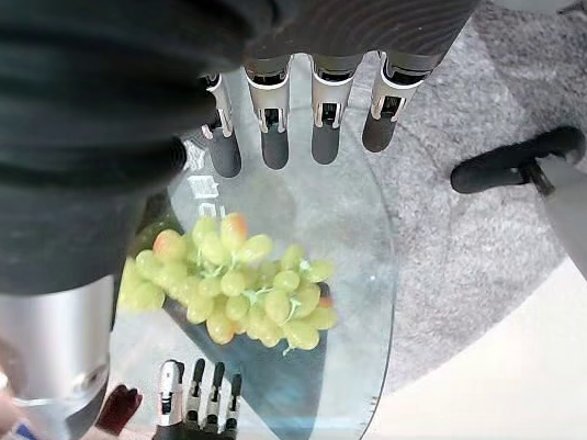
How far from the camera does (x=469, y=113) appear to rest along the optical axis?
0.585 metres

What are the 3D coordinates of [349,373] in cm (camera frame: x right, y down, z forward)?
(7.0, 19.3, 42.7)

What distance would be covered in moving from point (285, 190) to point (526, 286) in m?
0.715

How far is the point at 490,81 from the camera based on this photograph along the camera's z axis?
0.551 metres

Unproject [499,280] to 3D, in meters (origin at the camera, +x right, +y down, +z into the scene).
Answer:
(0.455, 0.134, 0.763)

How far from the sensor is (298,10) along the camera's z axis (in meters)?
0.069

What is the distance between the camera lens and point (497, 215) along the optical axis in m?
0.676

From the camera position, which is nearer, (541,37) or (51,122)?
(51,122)

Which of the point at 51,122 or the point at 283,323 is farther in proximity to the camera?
the point at 283,323

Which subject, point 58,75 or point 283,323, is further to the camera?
point 283,323

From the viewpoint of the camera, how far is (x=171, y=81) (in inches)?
2.21

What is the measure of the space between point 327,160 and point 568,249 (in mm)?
368

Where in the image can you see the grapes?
(234, 288)

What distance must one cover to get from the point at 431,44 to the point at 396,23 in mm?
16

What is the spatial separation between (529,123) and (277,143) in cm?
57.5

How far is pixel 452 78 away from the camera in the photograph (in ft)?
1.843

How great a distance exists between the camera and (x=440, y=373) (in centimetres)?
101.0

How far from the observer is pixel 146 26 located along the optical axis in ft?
0.154
